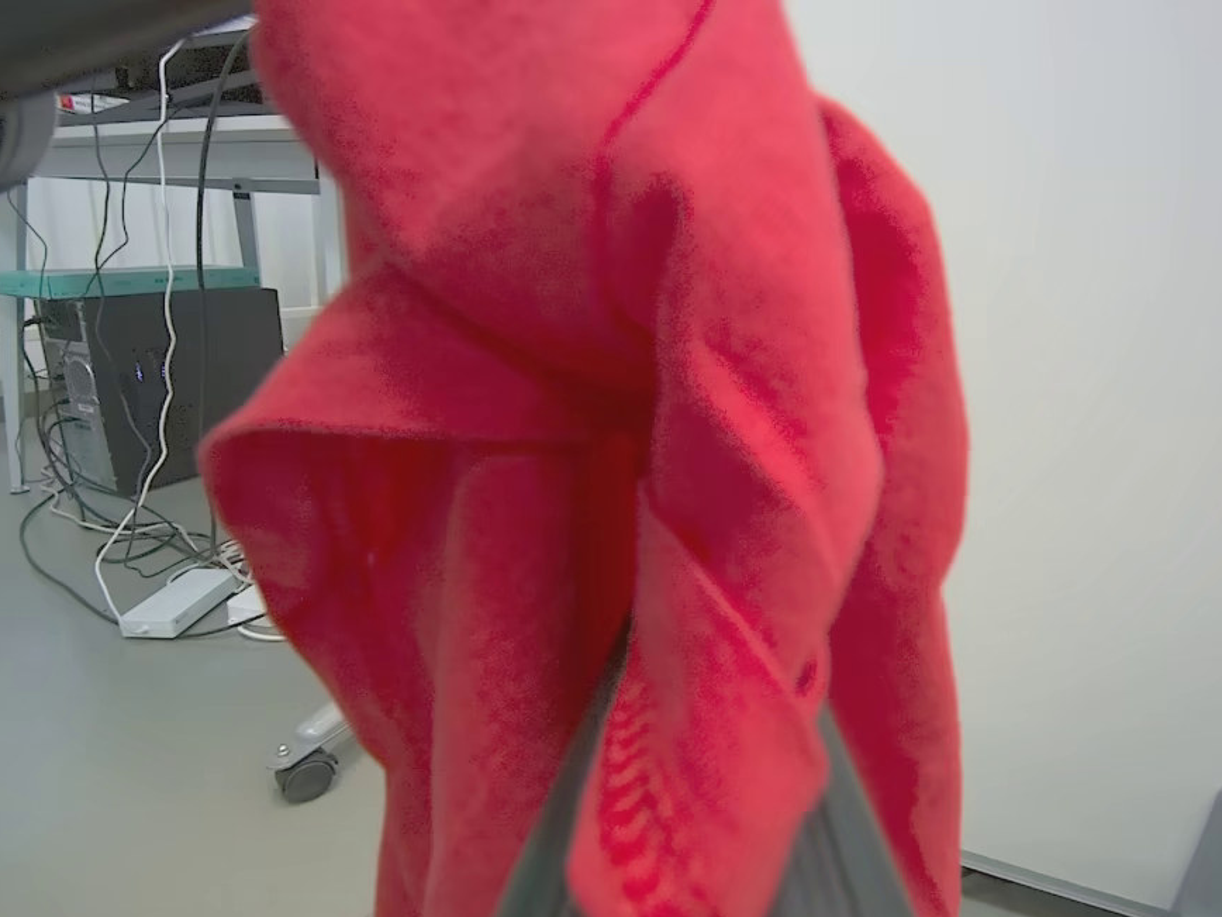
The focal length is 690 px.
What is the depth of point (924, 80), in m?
0.521
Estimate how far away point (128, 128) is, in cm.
95.8
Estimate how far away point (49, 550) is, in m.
1.309
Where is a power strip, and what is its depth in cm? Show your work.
Pixel: (193, 593)
Edges: (132, 637), (228, 571)
Size in the image = √((228 − 132)² + (637 − 571)²) = 116 px
Physical size ≈ 18.6 cm
Distance from the camera = focal length × physical size ÷ size in the image = 690 × 18.6 ÷ 116 = 110.6 cm
